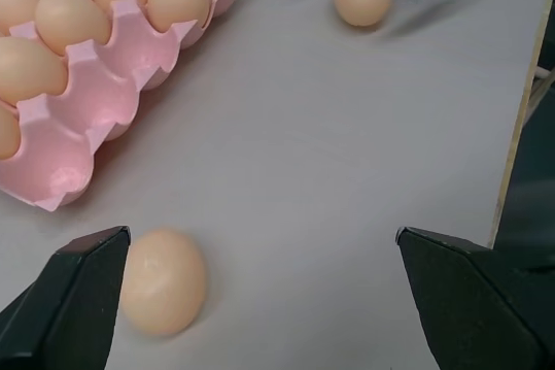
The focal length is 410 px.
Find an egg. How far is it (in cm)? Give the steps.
Position in the image: (165, 279)
Edges: (155, 335), (174, 231)
Apparent size = sqrt((174 - 155)^2 + (335 - 231)^2) = 106 px
Physical size ≈ 4.5 cm
Depth = focal length * physical size / apparent size = 410 * 4.5 / 106 = 17.4 cm
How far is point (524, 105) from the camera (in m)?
0.247
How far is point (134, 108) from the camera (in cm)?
22.1
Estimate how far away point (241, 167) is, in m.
0.226
